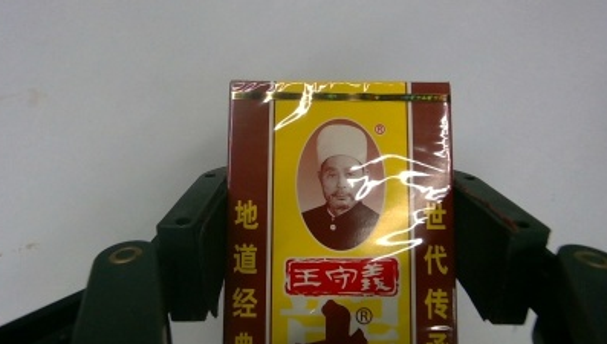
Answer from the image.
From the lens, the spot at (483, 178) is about 14 centimeters away.
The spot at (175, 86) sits 15 centimeters from the camera.
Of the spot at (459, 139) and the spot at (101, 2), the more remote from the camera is the spot at (101, 2).
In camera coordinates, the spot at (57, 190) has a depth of 14 centimeters.
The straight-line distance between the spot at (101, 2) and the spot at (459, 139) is 18 centimeters.
